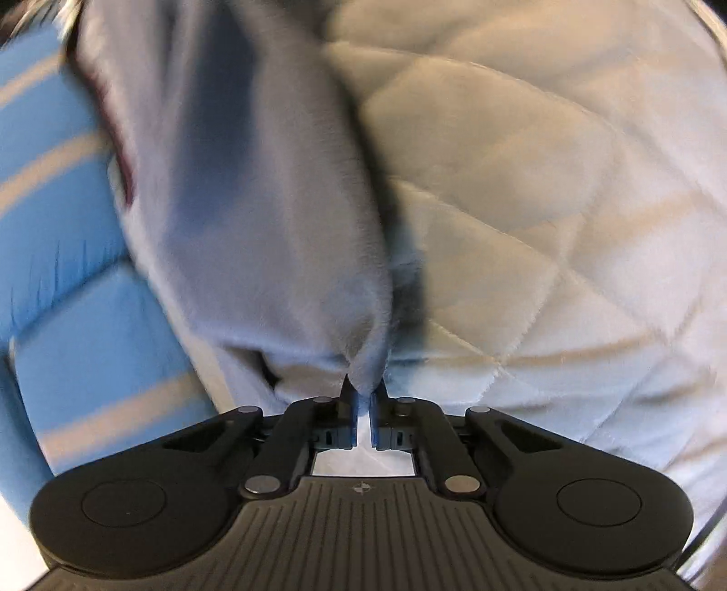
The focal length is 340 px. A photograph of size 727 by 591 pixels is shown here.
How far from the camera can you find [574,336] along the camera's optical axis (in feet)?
0.325

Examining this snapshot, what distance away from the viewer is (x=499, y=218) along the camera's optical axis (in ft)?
0.329

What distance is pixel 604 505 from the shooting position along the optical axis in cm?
4.2

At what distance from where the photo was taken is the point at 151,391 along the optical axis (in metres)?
0.371

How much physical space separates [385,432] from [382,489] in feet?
0.138

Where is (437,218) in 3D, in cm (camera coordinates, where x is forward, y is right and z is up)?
(11.5, 2.7, 3.1)

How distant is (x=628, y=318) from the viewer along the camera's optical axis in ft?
0.274

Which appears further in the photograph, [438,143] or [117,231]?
[117,231]

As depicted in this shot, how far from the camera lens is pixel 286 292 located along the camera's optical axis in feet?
0.460

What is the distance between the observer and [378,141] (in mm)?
114

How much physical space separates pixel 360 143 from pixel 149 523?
0.131 metres

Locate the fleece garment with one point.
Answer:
[255, 204]

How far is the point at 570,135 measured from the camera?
0.241ft

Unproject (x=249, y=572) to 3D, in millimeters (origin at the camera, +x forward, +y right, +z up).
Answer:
(35, -16, -38)

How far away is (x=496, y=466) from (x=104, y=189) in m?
0.525

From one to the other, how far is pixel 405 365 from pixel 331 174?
9.4 centimetres

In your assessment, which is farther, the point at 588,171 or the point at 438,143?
the point at 438,143

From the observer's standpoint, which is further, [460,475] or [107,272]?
[107,272]
